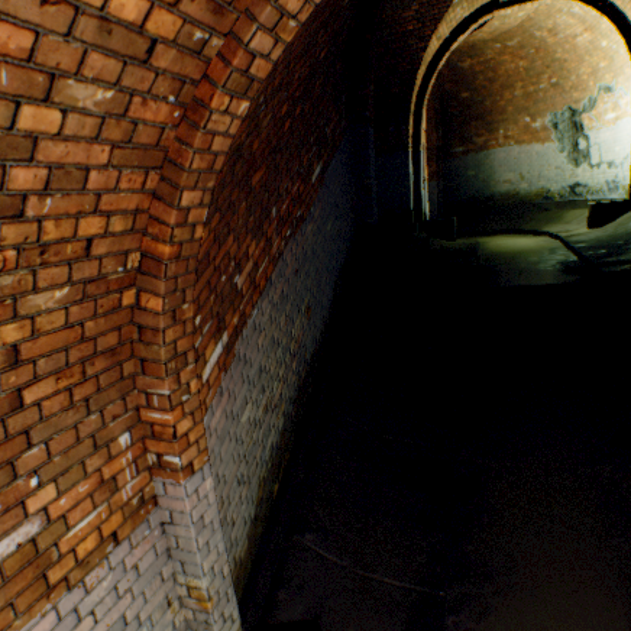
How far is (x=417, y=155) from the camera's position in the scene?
11122 millimetres

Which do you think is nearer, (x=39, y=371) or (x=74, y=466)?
(x=39, y=371)

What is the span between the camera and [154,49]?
1574 millimetres

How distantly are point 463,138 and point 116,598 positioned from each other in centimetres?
1540

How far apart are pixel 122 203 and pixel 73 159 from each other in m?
0.34

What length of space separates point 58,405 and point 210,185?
1184 mm

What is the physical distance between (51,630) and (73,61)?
2.20 m

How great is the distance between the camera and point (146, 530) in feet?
8.12

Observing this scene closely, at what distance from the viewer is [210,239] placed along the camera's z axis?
302 centimetres

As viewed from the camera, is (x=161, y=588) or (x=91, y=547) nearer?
(x=91, y=547)

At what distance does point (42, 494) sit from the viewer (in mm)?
1877

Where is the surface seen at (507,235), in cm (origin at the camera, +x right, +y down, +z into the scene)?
(526, -211, 1306)

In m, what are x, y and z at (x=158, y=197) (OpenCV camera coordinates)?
(-0.68, -0.50, 2.07)

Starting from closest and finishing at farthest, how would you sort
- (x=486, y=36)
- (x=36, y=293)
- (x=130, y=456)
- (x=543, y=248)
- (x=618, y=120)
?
(x=36, y=293) < (x=130, y=456) < (x=543, y=248) < (x=618, y=120) < (x=486, y=36)

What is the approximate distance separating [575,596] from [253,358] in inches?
123

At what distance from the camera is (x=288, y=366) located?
4.38 m

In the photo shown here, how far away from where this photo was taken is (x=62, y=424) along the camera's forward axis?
1.96 metres

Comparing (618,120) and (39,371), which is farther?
(618,120)

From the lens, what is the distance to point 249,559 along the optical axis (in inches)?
139

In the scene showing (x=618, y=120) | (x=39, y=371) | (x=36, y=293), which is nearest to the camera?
(x=36, y=293)

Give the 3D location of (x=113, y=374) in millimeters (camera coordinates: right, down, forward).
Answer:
(-978, 296, 2217)

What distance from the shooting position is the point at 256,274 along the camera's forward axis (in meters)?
3.79

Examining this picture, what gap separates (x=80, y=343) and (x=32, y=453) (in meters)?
0.49
